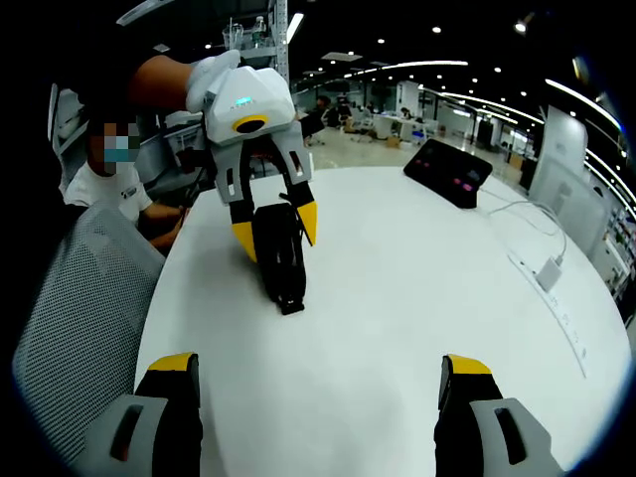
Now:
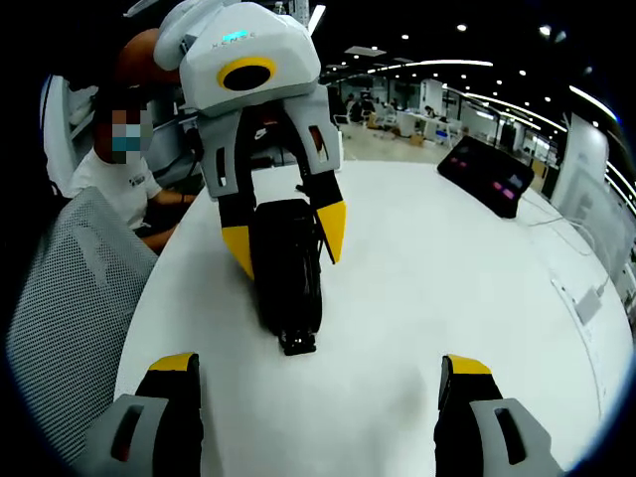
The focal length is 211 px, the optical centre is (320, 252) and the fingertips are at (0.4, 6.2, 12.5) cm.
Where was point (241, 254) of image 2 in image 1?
[247, 243]
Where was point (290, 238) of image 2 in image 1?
[281, 228]
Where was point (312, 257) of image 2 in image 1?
[296, 241]
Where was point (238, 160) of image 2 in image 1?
[242, 177]
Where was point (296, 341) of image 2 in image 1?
[290, 302]
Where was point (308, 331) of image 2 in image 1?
[298, 294]
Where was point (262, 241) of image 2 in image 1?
[261, 233]
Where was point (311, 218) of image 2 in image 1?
[294, 215]
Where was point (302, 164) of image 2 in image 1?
[286, 178]
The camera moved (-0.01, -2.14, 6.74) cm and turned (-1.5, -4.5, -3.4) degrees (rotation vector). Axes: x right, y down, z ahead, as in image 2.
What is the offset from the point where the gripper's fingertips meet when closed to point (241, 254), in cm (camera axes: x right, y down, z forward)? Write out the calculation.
In image 1: (247, 243)
Lens distortion: small
Without the rotation = (247, 243) rotated by (1.5, 4.5, 3.4) degrees = (266, 234)
Disparity in x = 266 - 241 = 25 px
Pixels from centre = 266 - 320 = -54 px
Depth = (focal length * move right - pixels from centre * move ahead) / disparity = (211 * (-0.01) - (-54) * 6.74) / 25 = (-2.11 - (-363.96)) / 25 = 361.85 / 25 = 14.5 cm
Right of the camera ≈ -5.7 cm
Down from the camera ≈ 0.2 cm
Offset = (right, down, depth) - fingertips = (-5.7, 0.2, 14.5) - (0.4, 6.2, 12.5) = (-6.1, -6.0, 2.0) cm
Between the fingers? no
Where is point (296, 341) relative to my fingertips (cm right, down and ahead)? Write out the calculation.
In image 1: (290, 302)
Lens distortion: small
Without the rotation = (290, 302) rotated by (1.5, 4.5, 3.4) degrees = (304, 294)
Disparity in y = 294 - 341 = -47 px
Pixels from centre = 294 - 252 = 42 px
Depth = (focal length * move down - pixels from centre * move ahead) / disparity = (211 * (-2.14) - 42 * 6.74) / (-47) = (-451.54 - 283.08) / (-47) = -734.62 / (-47) = 15.6 cm
Right of the camera ≈ -1.9 cm
Down from the camera ≈ 7.0 cm
Offset = (right, down, depth) - fingertips = (-1.9, 7.0, 15.6) - (0.4, 6.2, 12.5) = (-2.3, 0.8, 3.1) cm
Between the fingers? no
